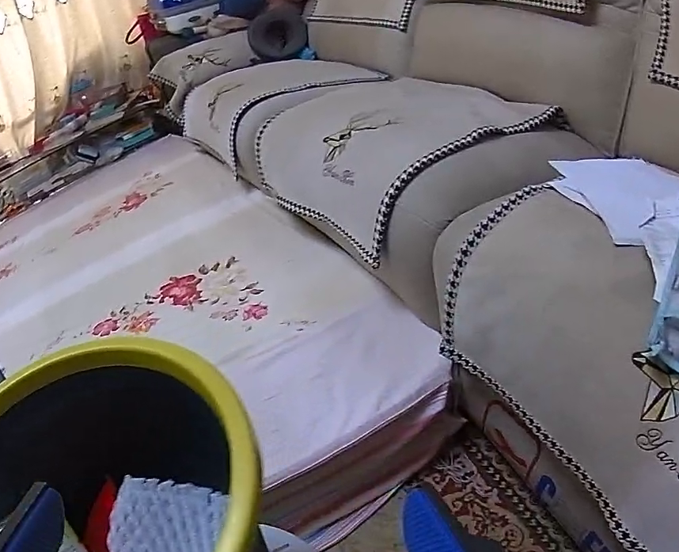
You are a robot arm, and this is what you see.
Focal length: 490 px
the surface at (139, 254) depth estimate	1.35 metres
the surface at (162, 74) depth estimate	1.88 metres
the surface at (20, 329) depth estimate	1.18 metres
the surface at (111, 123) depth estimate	2.14 metres
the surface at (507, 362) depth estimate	0.64 metres
